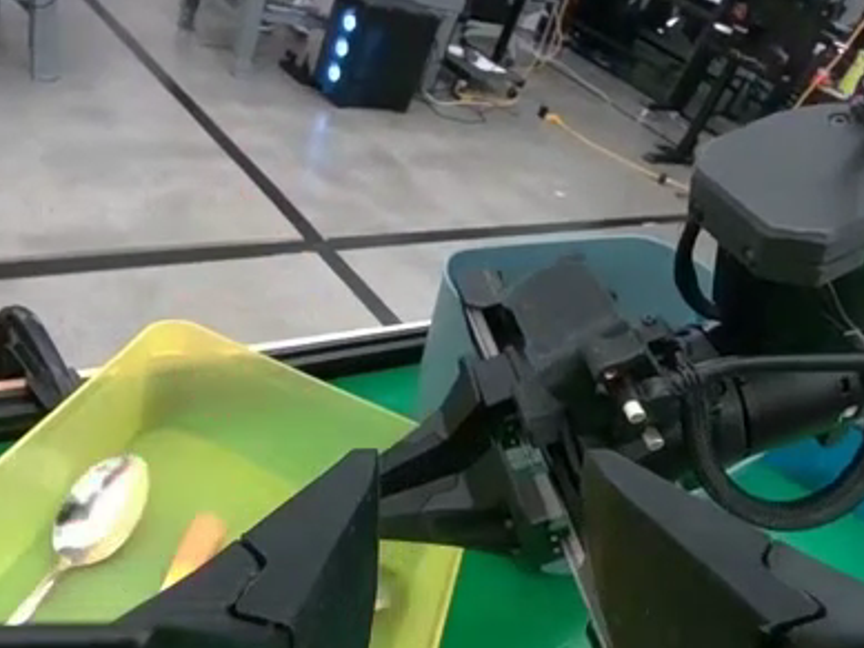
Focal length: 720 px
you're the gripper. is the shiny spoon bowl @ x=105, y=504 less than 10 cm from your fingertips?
no
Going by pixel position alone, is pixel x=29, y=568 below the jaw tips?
yes
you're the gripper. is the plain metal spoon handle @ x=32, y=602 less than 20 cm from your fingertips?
no
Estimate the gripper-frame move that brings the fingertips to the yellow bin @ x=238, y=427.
10.8 cm to the left, 11.5 cm down, 26.1 cm forward
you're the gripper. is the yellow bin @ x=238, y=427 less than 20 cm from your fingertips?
no
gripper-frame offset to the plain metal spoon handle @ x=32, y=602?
17.2 cm to the left, 14.4 cm down, 15.0 cm forward
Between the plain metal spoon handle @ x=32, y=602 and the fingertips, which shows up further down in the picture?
the plain metal spoon handle @ x=32, y=602
